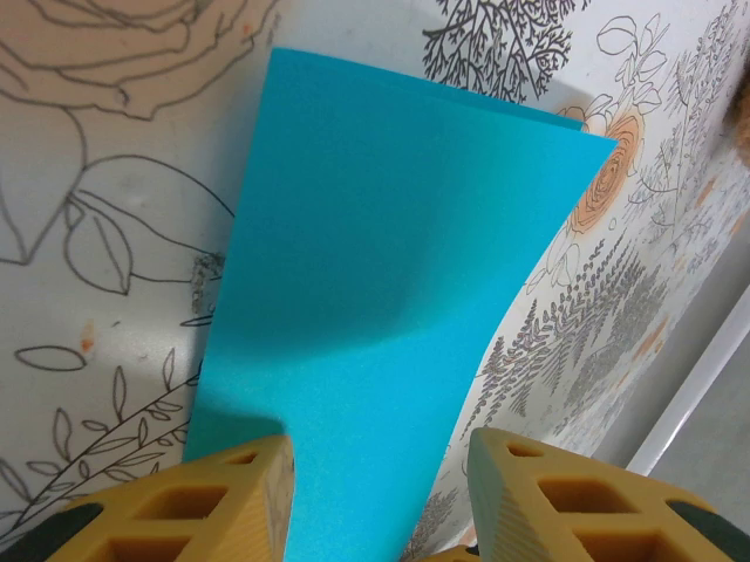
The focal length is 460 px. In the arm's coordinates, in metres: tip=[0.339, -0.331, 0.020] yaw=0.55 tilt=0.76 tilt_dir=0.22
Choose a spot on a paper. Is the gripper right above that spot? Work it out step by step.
Paper: at (387, 258)
Going straight down, the gripper lands at: (338, 412)
Offset right in the picture ≈ 0.012 m
Offset up in the picture ≈ 0.037 m
Picture right, in the arm's axes = (cos(yaw), sin(yaw)) = (cos(0.55), sin(0.55)) = (0.853, 0.523)
Picture up, in the arm's axes = (-sin(yaw), cos(yaw)) = (-0.523, 0.853)
Move = offset right × picture right + offset up × picture up = 0.012 × (0.853, 0.523) + 0.037 × (-0.523, 0.853) = (-0.009, 0.038) m
Goal = tip + move = (0.339, -0.331) + (-0.009, 0.038) = (0.330, -0.293) m
Length of the move = √((-0.009)² + 0.038²) = 0.039 m
Lined up (within 0.02 m)? 0.039 ≥ 0.02, so no
